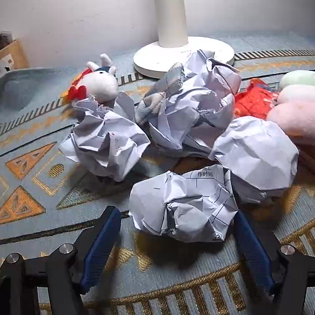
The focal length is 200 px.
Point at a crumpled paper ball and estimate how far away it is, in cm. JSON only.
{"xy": [184, 203], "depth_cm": 9.8}
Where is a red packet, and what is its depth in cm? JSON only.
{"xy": [255, 99], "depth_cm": 16.8}
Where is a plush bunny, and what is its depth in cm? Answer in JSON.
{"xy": [100, 83], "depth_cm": 20.3}
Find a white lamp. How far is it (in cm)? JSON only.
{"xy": [171, 21], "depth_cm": 25.8}
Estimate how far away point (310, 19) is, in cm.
35.6
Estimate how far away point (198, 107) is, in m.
0.138
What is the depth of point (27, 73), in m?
0.245
